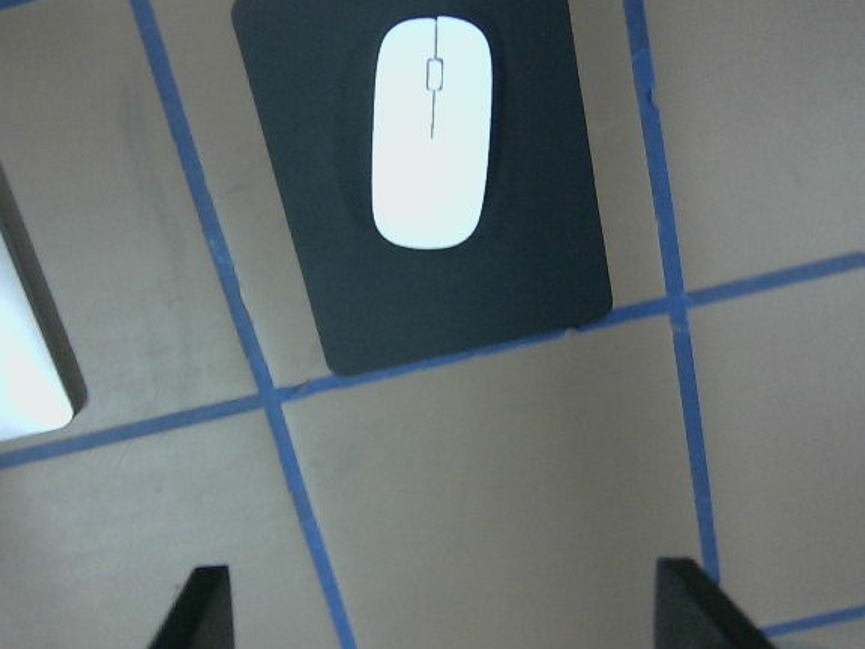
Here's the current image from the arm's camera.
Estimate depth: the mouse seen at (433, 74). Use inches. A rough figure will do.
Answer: The mouse seen at (433, 74) sits about 13 inches away.
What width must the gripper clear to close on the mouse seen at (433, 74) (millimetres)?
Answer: Best guess: 57 millimetres.
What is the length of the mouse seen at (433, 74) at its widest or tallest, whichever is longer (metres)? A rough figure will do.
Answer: close to 0.11 metres
